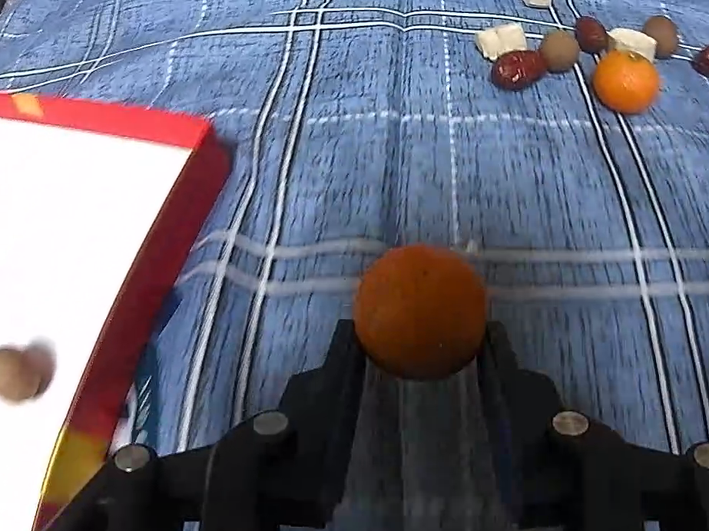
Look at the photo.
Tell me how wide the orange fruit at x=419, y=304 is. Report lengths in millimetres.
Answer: I'd say 31 millimetres.
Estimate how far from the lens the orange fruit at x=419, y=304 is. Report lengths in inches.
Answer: About 4.1 inches from the camera.
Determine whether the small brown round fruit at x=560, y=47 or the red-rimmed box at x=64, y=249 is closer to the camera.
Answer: That would be the red-rimmed box.
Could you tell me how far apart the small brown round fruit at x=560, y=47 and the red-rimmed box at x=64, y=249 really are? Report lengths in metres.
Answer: The distance is about 0.243 metres.
